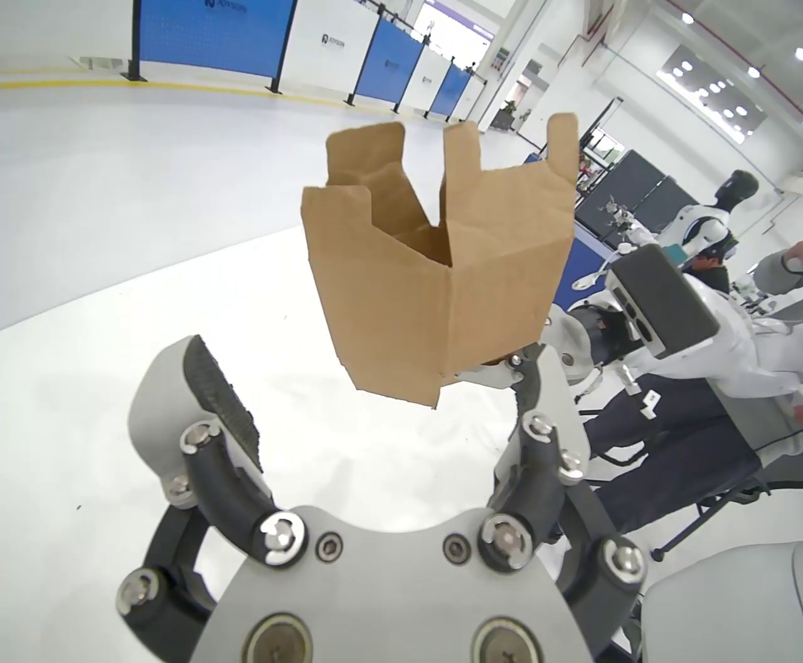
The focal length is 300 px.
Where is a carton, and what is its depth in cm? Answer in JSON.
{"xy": [433, 277], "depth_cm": 15.9}
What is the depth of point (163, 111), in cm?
182.7
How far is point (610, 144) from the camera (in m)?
5.61
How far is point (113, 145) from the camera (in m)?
1.43
